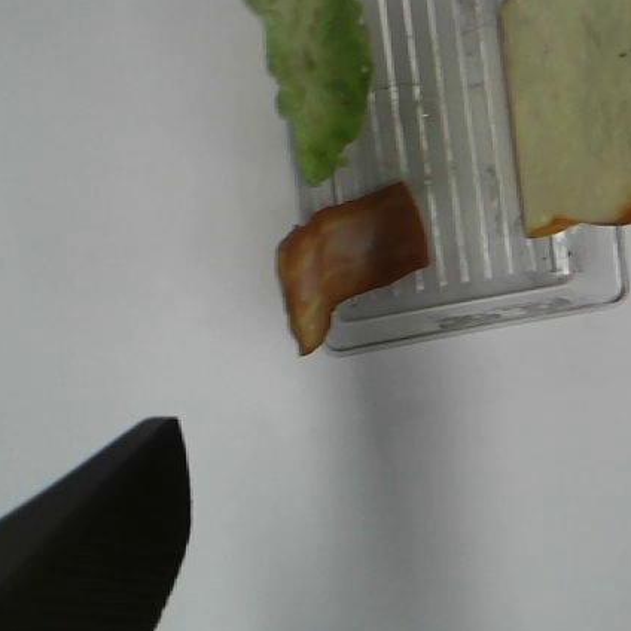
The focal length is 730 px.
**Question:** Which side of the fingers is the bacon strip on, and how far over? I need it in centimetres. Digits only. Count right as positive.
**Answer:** -2.4

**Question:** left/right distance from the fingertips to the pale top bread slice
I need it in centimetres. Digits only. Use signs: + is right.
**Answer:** 7.0

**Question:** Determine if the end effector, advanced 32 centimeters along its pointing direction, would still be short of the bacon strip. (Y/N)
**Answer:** N

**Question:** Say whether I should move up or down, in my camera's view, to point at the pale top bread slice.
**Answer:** up

